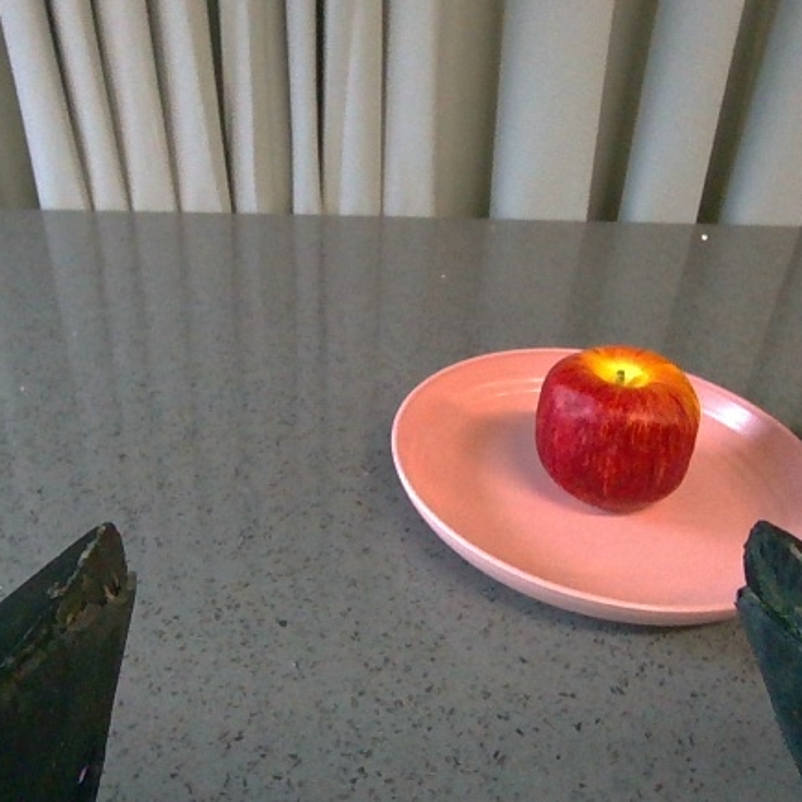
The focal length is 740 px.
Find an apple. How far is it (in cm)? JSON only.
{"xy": [616, 429], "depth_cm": 30.2}
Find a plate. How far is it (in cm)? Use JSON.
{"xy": [486, 481], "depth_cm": 35.8}
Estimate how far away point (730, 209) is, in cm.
73.9
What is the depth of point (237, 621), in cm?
28.7
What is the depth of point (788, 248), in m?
0.686
